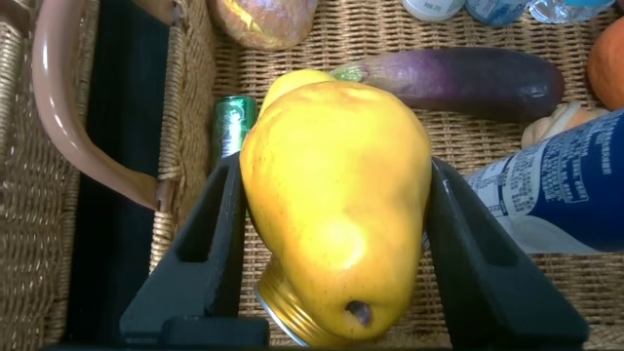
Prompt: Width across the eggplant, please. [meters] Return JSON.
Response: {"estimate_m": 0.040}

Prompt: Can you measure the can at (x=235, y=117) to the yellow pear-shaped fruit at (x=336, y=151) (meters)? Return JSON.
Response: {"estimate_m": 0.145}

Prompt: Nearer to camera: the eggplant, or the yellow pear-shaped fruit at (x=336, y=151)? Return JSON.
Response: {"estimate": "yellow pear-shaped fruit"}

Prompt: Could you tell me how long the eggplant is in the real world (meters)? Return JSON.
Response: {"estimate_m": 0.139}

